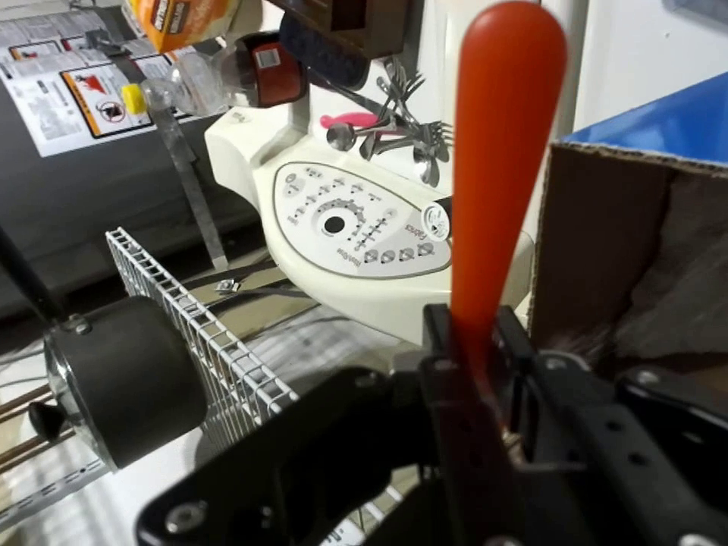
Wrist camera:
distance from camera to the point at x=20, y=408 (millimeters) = 960
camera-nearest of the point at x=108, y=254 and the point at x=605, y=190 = point at x=605, y=190
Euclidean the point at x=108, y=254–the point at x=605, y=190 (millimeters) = 1072
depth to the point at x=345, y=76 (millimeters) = 701
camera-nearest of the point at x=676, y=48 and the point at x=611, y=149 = point at x=611, y=149
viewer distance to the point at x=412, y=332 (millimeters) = 639
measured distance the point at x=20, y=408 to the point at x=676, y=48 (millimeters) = 1063
